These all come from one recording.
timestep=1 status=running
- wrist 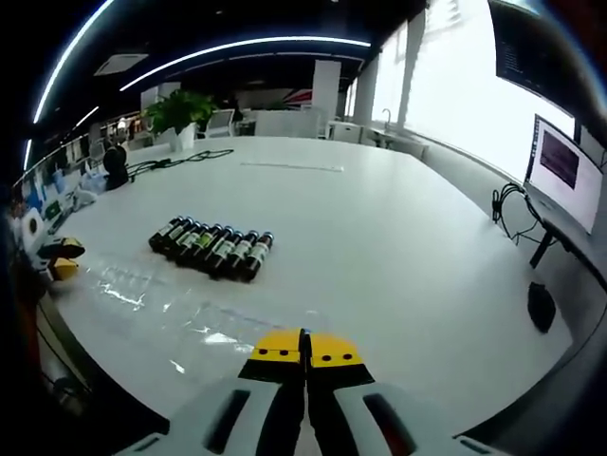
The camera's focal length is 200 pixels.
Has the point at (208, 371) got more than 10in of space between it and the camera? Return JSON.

{"result": false}

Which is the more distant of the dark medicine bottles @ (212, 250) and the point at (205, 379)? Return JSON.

{"result": "dark medicine bottles @ (212, 250)"}

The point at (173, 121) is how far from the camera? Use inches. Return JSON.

{"result_in": 24.7}

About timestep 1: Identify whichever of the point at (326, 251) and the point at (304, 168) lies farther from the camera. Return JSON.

{"result": "point at (304, 168)"}

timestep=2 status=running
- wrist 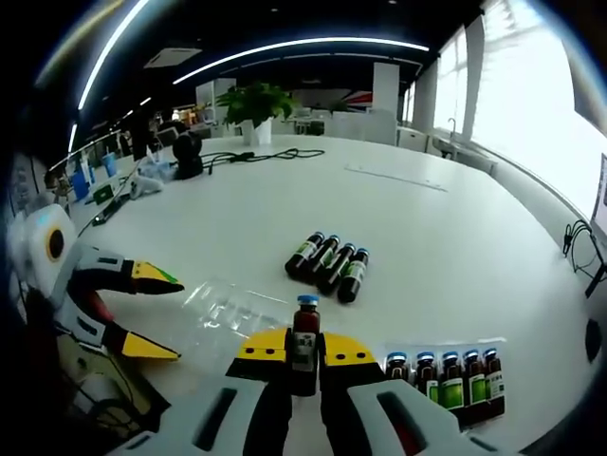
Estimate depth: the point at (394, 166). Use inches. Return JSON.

{"result_in": 22.8}

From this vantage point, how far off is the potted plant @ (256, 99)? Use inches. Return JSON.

{"result_in": 26.4}

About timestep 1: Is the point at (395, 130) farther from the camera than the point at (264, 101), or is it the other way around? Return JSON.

{"result": "point at (264, 101)"}

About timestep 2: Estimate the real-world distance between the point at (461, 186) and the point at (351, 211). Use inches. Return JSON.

{"result_in": 17.7}

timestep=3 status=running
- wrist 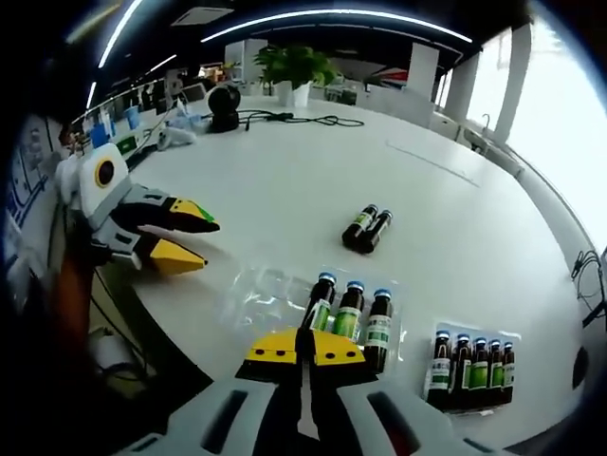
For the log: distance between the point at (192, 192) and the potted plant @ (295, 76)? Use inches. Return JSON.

{"result_in": 27.2}

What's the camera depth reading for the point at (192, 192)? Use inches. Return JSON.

{"result_in": 10.3}

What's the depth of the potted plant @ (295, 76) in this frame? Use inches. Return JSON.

{"result_in": 24.8}

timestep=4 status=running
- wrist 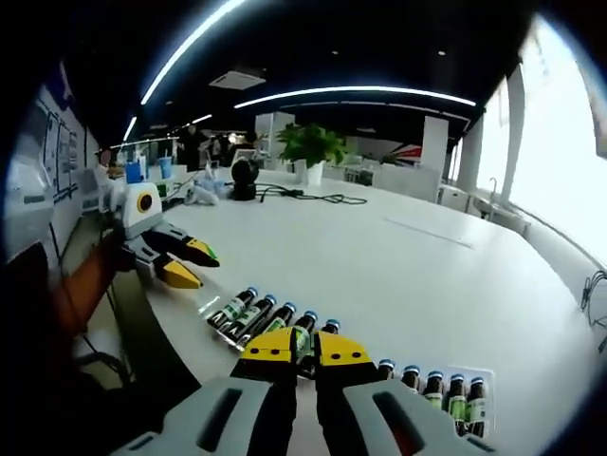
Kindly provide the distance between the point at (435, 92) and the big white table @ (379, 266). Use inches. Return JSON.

{"result_in": 176.1}

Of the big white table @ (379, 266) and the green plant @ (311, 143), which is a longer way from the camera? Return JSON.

{"result": "green plant"}

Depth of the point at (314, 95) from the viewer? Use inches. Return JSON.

{"result_in": 169.1}

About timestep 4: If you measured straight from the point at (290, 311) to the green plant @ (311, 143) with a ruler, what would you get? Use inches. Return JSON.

{"result_in": 32.7}

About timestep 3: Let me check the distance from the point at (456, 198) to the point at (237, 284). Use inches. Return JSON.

{"result_in": 15.8}

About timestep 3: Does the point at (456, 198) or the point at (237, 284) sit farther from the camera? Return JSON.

{"result": "point at (456, 198)"}

